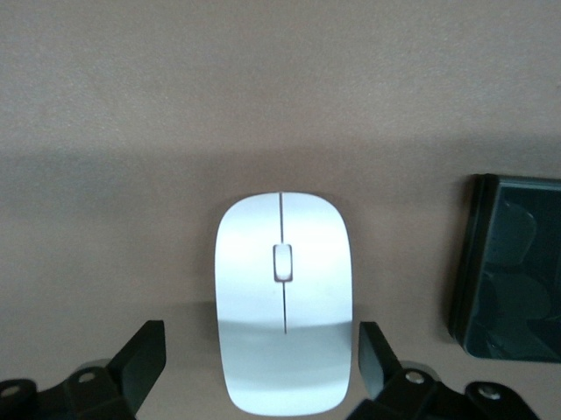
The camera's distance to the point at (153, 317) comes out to 0.165 metres.
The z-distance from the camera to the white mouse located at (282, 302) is 0.136 metres.
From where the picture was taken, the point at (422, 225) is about 0.155 metres away.
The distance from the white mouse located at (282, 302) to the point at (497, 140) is 0.116 metres.
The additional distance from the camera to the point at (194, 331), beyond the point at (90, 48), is 0.029 metres.
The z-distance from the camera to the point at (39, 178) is 0.149 metres.
